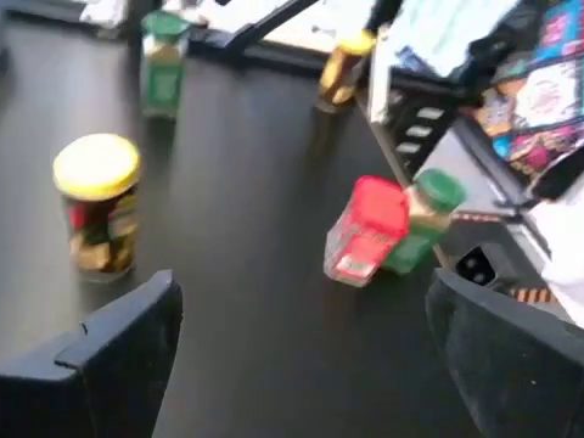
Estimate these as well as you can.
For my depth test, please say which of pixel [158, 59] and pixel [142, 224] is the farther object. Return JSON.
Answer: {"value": "pixel [158, 59]"}
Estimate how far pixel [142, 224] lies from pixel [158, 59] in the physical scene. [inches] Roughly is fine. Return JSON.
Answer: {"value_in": 8}
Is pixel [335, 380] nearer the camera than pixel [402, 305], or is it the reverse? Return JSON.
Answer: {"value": "pixel [335, 380]"}
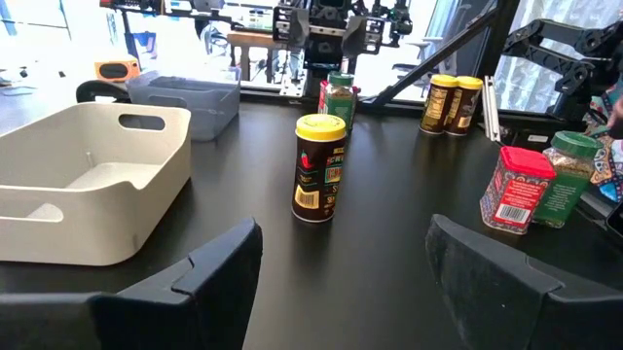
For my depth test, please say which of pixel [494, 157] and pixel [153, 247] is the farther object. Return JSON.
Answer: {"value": "pixel [494, 157]"}
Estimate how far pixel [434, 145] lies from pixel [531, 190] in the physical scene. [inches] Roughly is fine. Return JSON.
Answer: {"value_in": 11}
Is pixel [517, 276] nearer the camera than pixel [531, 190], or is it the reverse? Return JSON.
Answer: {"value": "pixel [517, 276]"}
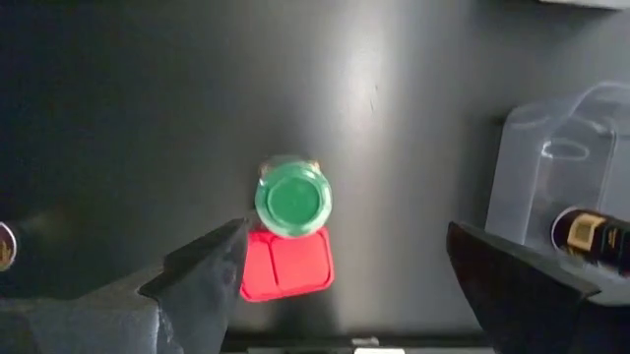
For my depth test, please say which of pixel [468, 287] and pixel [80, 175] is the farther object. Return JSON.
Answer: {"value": "pixel [80, 175]"}
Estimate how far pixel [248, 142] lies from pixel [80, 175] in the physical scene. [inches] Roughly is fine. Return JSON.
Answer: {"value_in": 6}
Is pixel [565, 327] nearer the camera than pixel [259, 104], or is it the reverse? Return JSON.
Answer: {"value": "pixel [565, 327]"}
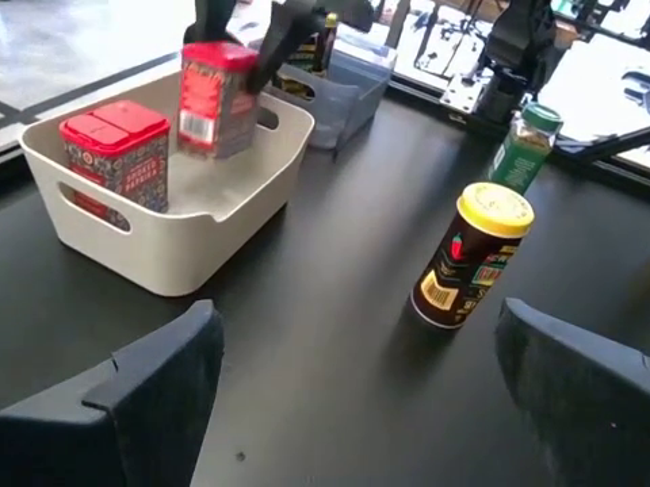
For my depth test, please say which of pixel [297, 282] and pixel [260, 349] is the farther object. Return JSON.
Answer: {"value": "pixel [297, 282]"}
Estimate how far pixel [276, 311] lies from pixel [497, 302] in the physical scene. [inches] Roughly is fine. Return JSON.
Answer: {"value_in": 8}
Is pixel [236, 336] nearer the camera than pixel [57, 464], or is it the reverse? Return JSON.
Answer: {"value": "pixel [57, 464]"}
